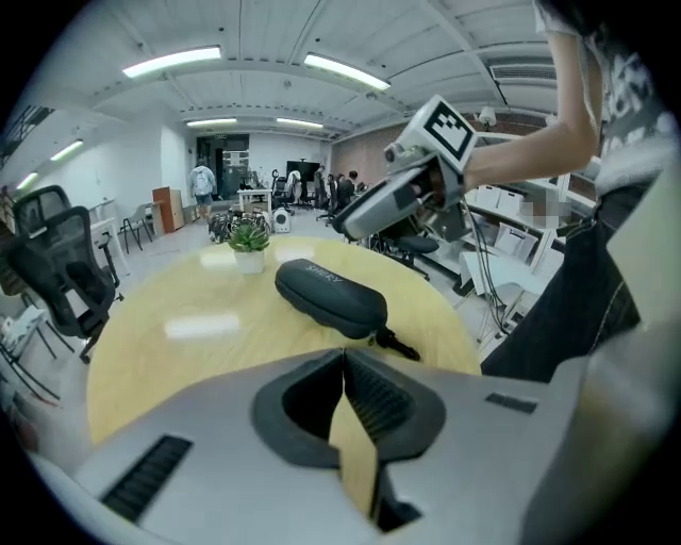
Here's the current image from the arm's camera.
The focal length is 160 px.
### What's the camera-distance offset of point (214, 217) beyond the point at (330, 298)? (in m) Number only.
1.918

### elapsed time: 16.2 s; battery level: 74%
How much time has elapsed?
16.2 s

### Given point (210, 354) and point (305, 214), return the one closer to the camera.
point (210, 354)

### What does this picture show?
A gripper's fisheye view of a round yellowish table holding a dark zip-up case and a small potted plant, with a person holding another gripper device on the right and an office with chairs and people behind.

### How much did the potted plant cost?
The photo can't tell me its price.

